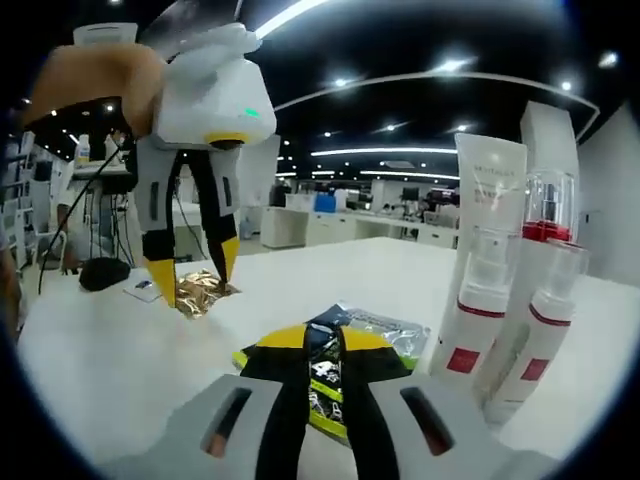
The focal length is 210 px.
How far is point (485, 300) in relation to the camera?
0.245ft

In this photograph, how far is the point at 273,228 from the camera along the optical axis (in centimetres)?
327.6

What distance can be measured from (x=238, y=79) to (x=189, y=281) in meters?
0.16

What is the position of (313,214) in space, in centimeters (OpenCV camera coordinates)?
(-14.6, -28.9, 292.1)

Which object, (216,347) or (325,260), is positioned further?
(325,260)

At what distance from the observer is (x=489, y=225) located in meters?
0.10

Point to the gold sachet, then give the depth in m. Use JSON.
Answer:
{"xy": [206, 293], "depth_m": 0.156}

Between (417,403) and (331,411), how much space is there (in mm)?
81

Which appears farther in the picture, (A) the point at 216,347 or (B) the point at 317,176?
(B) the point at 317,176

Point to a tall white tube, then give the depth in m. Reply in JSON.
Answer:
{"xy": [488, 189], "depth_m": 0.105}

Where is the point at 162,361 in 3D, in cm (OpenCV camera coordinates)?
(-13.4, 10.5, 11.3)

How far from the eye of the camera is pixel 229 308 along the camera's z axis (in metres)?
0.24

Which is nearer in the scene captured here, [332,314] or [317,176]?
[332,314]

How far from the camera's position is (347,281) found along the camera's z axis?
0.40m

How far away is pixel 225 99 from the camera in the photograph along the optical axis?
81mm

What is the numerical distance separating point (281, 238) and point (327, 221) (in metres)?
0.95

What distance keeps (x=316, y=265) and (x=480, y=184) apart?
1.325 feet

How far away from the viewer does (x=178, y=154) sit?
11.1 cm

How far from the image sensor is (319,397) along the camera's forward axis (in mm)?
111

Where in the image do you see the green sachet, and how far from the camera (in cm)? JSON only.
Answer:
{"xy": [326, 392], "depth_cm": 11.4}
